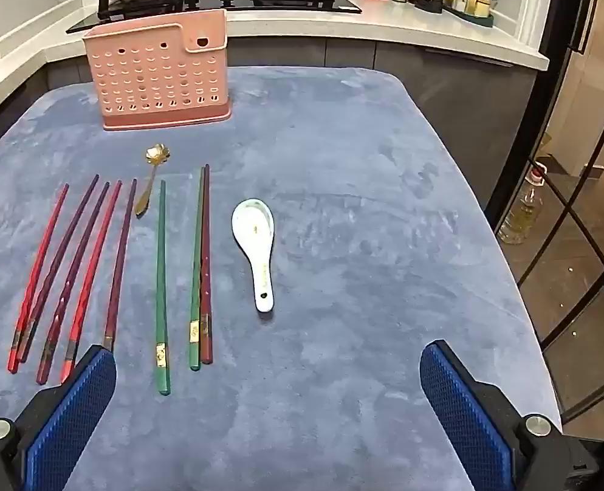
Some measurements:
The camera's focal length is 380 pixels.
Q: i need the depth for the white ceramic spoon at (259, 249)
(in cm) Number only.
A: 33
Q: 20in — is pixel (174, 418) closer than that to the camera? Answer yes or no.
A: yes
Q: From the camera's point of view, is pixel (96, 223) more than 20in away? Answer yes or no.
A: no
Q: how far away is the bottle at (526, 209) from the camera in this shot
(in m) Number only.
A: 1.33
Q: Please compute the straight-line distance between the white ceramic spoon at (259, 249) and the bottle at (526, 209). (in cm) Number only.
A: 139
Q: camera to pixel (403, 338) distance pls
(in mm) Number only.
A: 285
